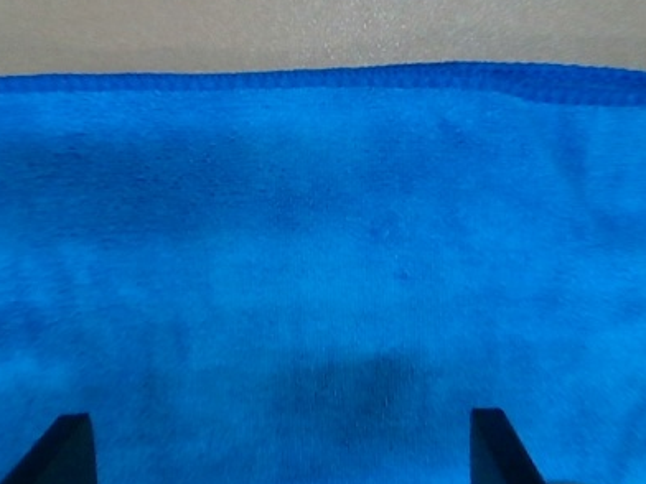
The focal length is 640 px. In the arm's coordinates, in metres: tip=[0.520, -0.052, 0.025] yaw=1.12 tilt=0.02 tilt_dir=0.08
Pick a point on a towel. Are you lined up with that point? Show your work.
Towel: pixel (274, 307)
Spot straight below the gripper: (287, 383)
Error right in the picture ≈ -0.002 m
Error up in the picture ≈ 0.023 m
Picture right, in the arm's axes = (cos(yaw), sin(yaw)) = (cos(1.12), sin(1.12)) = (0.436, 0.900)
Picture up, in the arm's axes = (-sin(yaw), cos(yaw)) = (-0.900, 0.436)
Move = error right × picture right + error up × picture up = -0.002 × (0.436, 0.900) + 0.023 × (-0.900, 0.436) = (-0.022, 0.008) m
New position = tip + move = (0.520, -0.052) + (-0.022, 0.008) = (0.498, -0.044) m
Length of the move = √((-0.022)² + 0.008²) = 0.023 m
Lined up (within 0.02 m)? 0.023 ≥ 0.02, so no
